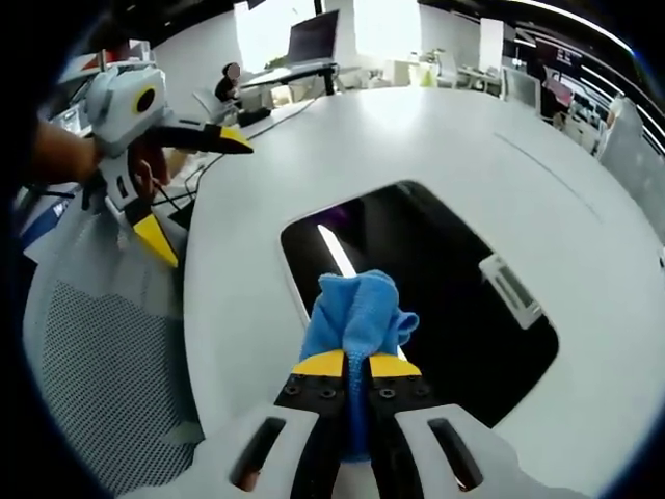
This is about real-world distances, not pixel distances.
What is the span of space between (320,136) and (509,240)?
33.0cm

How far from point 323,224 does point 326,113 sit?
0.38m

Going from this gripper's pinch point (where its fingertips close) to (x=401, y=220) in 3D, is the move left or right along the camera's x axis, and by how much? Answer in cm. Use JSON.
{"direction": "right", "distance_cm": 3.8}

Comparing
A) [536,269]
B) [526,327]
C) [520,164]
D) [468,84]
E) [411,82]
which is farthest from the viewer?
[411,82]

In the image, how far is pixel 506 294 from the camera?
0.14 m

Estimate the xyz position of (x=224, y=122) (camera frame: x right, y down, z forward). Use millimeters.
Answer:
(-1367, -1480, 1840)

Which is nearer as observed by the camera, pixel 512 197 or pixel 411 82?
pixel 512 197

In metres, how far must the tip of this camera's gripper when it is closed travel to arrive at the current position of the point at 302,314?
0.05

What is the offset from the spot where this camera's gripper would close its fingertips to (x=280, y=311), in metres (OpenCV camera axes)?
(-0.062, -0.013, 0.030)

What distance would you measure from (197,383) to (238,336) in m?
0.06

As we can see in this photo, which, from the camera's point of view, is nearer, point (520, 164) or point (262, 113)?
point (520, 164)

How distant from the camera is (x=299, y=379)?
7.7 centimetres

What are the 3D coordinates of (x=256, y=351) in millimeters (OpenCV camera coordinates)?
(-66, 70, 138)

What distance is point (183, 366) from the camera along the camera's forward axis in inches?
5.10

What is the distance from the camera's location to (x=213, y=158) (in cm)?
36.6

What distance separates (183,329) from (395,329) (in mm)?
186

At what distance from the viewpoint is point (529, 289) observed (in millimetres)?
143

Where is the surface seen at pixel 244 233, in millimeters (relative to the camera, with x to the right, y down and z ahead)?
(-108, -22, 212)

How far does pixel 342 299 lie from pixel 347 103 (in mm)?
565

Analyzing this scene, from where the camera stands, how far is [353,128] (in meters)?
0.35

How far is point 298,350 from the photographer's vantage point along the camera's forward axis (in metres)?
0.14

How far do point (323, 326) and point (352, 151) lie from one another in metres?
0.26

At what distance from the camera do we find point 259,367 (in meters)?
0.13

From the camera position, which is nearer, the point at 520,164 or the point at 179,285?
the point at 179,285

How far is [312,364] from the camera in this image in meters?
0.09

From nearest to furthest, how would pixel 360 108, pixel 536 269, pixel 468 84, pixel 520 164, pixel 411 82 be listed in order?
pixel 536 269, pixel 520 164, pixel 360 108, pixel 468 84, pixel 411 82

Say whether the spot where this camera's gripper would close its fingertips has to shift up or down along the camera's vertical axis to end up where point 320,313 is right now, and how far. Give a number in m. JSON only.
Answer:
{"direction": "up", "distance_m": 0.019}
